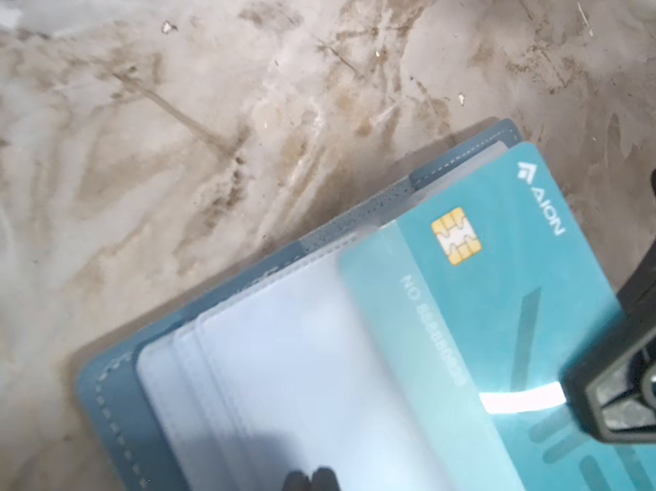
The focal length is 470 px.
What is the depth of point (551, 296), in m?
0.108
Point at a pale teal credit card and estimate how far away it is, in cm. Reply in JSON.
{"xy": [481, 290], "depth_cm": 10.6}
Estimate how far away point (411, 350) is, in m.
0.105
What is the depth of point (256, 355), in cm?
10.0
